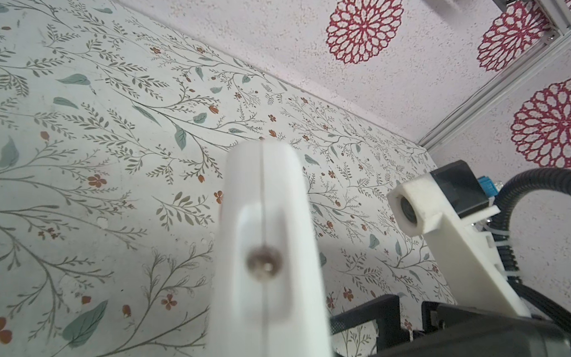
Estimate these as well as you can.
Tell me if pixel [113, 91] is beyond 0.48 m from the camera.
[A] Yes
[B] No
B
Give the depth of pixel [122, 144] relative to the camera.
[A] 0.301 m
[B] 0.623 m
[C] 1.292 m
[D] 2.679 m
A
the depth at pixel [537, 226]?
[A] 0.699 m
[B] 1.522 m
A
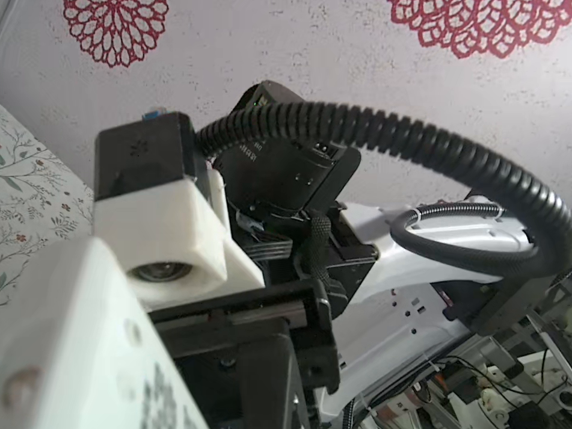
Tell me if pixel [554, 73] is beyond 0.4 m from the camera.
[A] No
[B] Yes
B
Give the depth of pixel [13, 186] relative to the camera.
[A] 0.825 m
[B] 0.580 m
B
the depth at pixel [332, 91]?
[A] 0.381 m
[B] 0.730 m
B
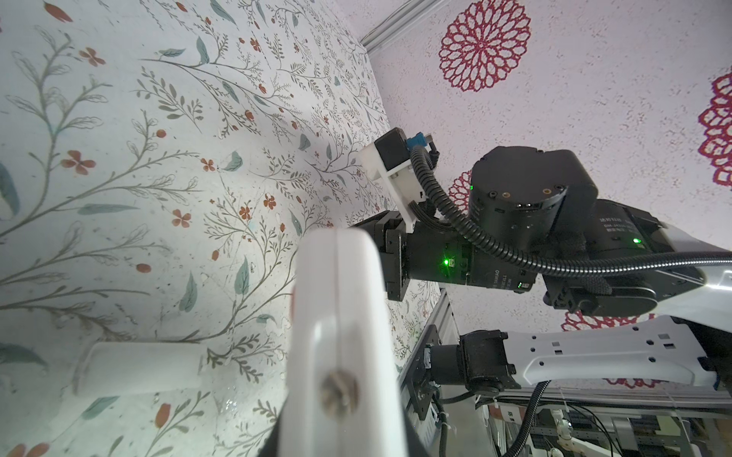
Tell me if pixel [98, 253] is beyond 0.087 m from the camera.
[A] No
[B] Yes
B
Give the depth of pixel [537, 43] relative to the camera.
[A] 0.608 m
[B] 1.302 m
A
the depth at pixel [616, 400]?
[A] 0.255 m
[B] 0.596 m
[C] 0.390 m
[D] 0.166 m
B
